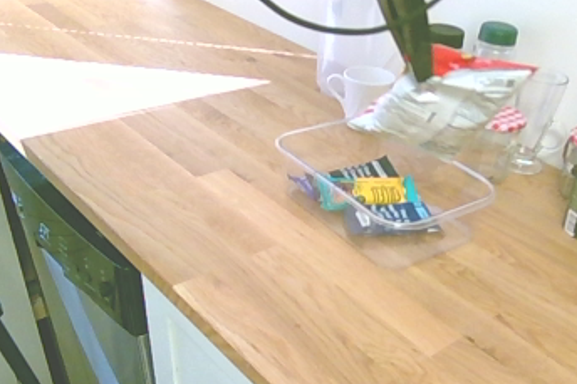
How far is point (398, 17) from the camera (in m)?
0.58
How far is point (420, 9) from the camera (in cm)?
58.1
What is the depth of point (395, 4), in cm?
57.7
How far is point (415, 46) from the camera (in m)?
0.60
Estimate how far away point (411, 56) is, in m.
0.60
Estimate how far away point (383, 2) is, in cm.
59.4
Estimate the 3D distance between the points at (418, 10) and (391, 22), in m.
0.03
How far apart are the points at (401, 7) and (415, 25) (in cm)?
2.3
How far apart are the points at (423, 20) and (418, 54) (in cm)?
2.9
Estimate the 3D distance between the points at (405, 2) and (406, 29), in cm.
2.3
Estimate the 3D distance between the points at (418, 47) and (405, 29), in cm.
2.2
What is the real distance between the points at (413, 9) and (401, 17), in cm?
1.2
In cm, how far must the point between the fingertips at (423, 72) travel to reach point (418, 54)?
2.4
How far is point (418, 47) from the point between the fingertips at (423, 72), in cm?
2.9
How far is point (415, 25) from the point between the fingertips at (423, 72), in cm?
4.9
